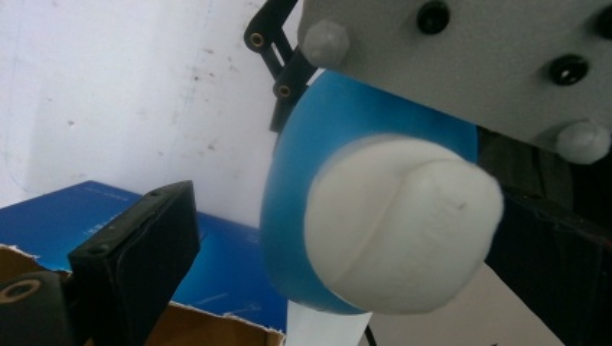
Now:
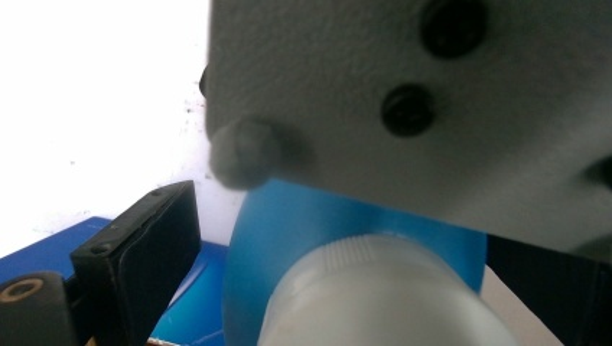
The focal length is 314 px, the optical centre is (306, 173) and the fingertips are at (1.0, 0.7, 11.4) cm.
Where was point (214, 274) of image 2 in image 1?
[215, 243]
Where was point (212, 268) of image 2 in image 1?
[214, 238]
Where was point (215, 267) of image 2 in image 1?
[216, 238]
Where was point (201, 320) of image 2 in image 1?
[205, 285]
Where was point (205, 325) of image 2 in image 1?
[208, 288]
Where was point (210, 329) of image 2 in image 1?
[211, 293]
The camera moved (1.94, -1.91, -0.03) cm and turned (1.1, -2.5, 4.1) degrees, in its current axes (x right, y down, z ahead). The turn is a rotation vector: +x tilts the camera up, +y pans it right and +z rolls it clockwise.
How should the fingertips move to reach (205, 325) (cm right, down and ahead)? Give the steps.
Same point in image 1: (208, 288)
Lens distortion: small
Corrected for the turn = (208, 288) rotated by (-1.1, 2.5, -4.1) degrees = (231, 300)
Parallax in x = 231 - 205 = 26 px
Pixels from centre = 231 - 306 = -75 px
Depth = (focal length × move right - pixels from centre × move ahead) / parallax = (314 × 1.94 - (-75) × (-0.03)) / 26 = (609.16 - 2.25) / 26 = 606.91 / 26 = 23.3 cm
Right of the camera = (x - centre x) × depth / focal length = (205 - 306) × 23.3 / 314 = -7.5 cm
Down from the camera = (y - centre y) × depth / focal length = (325 - 173) × 23.3 / 314 = 11.3 cm
From the fingertips = (right, down, depth) - fingertips = (-7.5, 11.3, 23.3) - (1.0, 0.7, 11.4) = (-8.5, 10.6, 11.9) cm
If I closed now, would that point be between the fingertips? no
